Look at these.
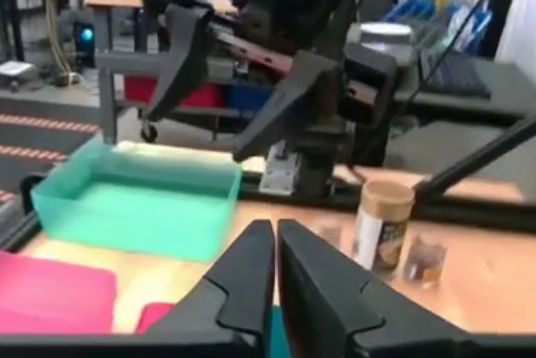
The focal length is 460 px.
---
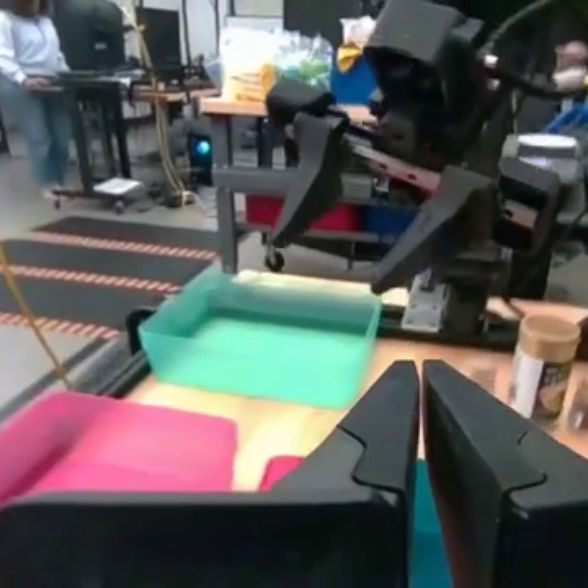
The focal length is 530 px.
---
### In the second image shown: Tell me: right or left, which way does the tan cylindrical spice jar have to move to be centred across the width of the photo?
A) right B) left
B)

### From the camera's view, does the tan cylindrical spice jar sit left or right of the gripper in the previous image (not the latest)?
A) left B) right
B)

